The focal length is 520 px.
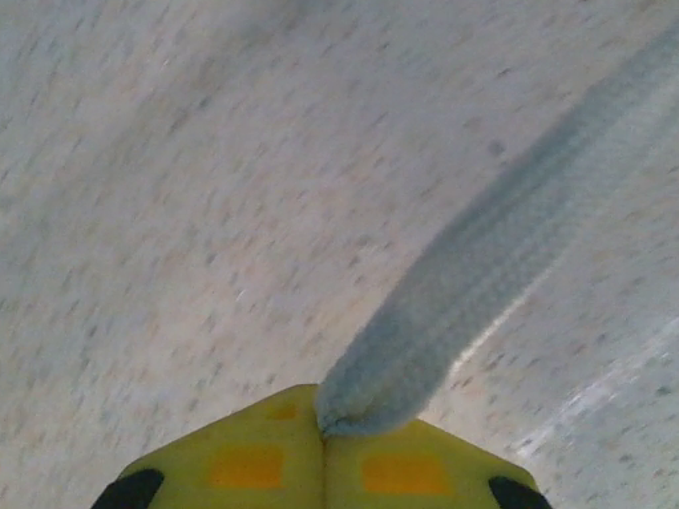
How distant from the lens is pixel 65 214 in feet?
0.614

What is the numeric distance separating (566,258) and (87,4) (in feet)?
0.644

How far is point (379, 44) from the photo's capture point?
0.181 m

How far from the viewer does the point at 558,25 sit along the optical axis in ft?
0.589

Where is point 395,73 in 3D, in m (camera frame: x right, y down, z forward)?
(0.020, -0.064, 0.182)

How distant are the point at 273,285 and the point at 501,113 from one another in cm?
10.2

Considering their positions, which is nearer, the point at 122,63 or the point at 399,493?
the point at 399,493

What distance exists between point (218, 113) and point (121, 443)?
12.9 centimetres

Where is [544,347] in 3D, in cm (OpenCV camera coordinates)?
(7.3, 3.3, 19.0)

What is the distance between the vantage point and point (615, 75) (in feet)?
0.602

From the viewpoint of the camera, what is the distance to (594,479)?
194mm

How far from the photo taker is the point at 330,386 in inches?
3.54

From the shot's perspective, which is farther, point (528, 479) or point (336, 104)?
point (336, 104)

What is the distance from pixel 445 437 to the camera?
75 millimetres

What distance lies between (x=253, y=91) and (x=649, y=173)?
143 millimetres

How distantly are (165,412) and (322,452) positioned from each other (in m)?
0.143

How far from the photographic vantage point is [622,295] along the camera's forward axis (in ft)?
0.617

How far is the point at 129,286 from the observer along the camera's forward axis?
0.621ft

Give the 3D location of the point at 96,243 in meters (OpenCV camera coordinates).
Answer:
(-0.090, -0.004, 0.188)

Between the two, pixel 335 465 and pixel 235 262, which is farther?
pixel 235 262

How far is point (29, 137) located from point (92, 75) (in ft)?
0.109
